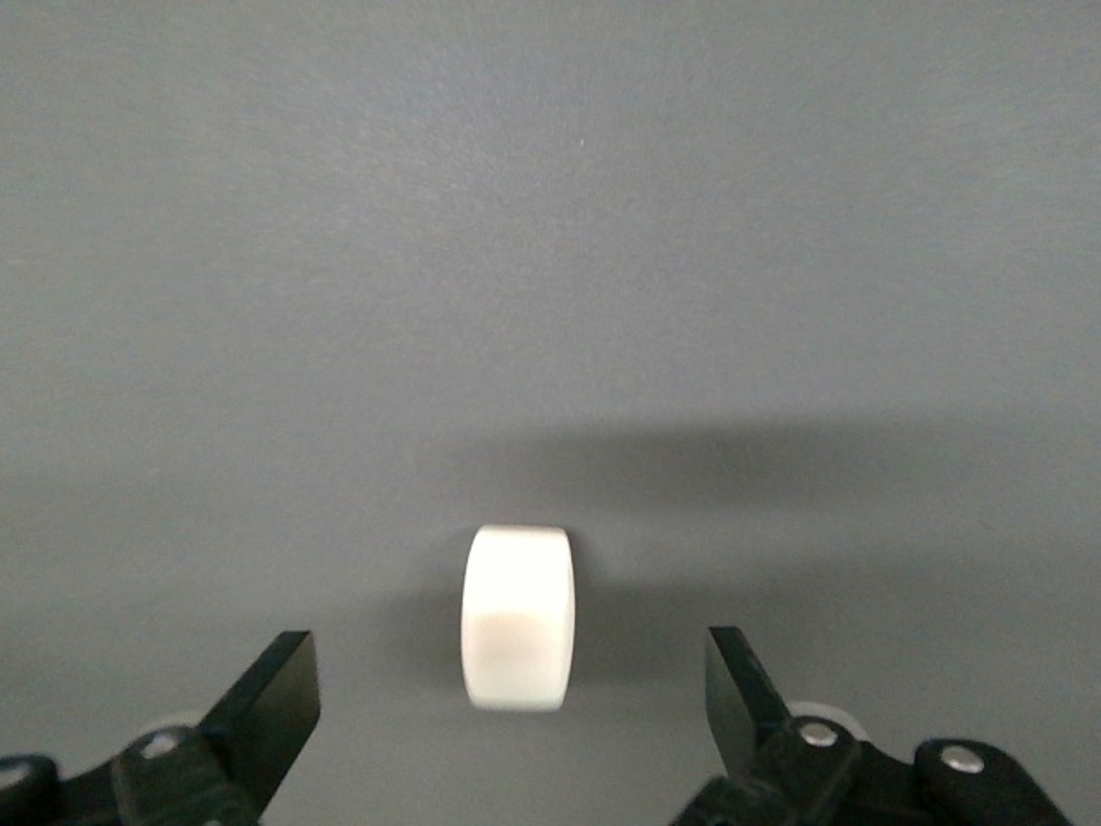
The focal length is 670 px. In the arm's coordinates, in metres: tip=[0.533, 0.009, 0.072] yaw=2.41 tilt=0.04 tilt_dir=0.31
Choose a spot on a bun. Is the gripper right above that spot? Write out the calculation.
Bun: at (516, 594)
Going straight down, the gripper lands at: (527, 590)
Error right in the image: about -0.003 m
Error up in the image: about -0.001 m
Image right, in the arm's axes = (cos(yaw), sin(yaw)) = (cos(2.41), sin(2.41)) = (-0.744, 0.668)
Image up, in the arm's axes = (-sin(yaw), cos(yaw)) = (-0.668, -0.744)
Move = error right * image right + error up * image up = -0.003 * (-0.744, 0.668) + (-0.001) * (-0.668, -0.744) = (0.003, -0.001) m
Target = tip + move = (0.533, 0.009) + (0.003, -0.001) = (0.536, 0.008) m
Distance to move = sqrt(0.003^2 + (-0.001)^2) = 0.003 m
Lined up (within 0.02 m)? 0.003 < 0.02, so yes
